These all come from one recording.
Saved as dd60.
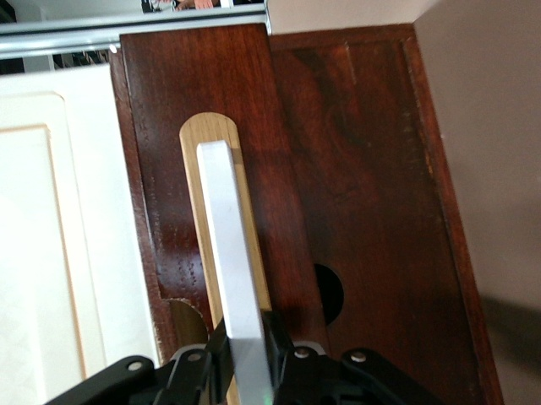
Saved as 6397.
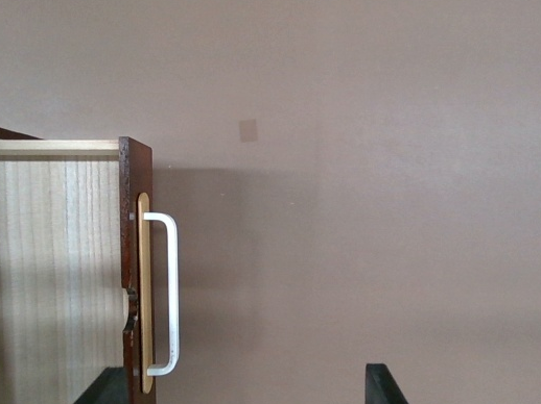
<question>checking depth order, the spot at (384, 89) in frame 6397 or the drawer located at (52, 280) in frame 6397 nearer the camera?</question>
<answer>The drawer located at (52, 280) in frame 6397 is closer to the camera.</answer>
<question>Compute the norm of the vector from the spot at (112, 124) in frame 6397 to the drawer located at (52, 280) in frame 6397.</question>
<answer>Roughly 23.9 cm.</answer>
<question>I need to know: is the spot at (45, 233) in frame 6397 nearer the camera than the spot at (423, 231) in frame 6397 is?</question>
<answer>yes</answer>
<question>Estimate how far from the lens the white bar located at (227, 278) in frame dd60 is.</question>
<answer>I'd say 13.7 cm.</answer>
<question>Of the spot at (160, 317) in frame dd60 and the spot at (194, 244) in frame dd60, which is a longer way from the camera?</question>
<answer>The spot at (160, 317) in frame dd60, it's more distant.</answer>
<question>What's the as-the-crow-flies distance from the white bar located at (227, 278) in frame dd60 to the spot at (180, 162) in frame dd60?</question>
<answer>About 6.4 cm.</answer>
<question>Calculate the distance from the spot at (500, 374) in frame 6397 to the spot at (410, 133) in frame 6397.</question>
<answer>The distance is about 36.7 cm.</answer>
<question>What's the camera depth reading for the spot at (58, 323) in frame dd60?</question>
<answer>The depth is 18.3 cm.</answer>
